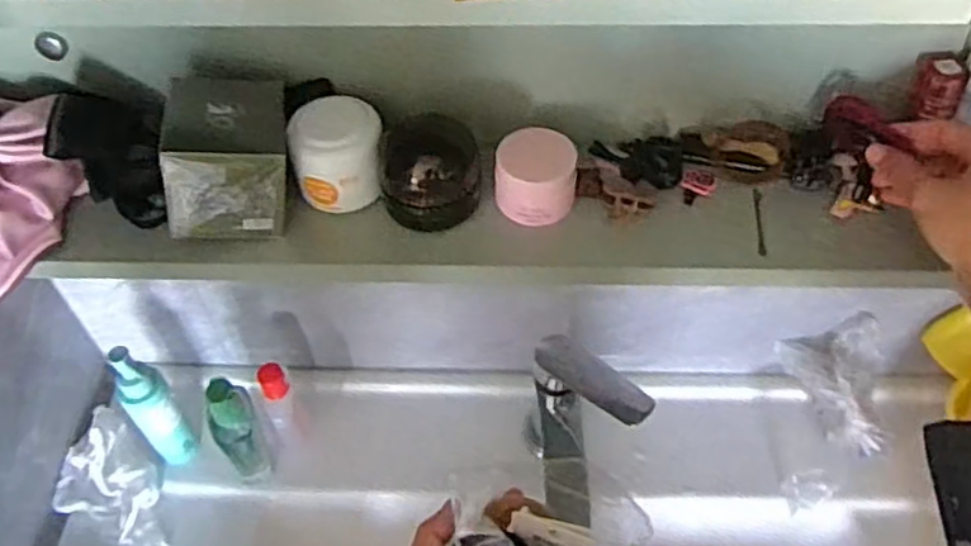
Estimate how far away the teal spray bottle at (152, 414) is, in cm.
71.0
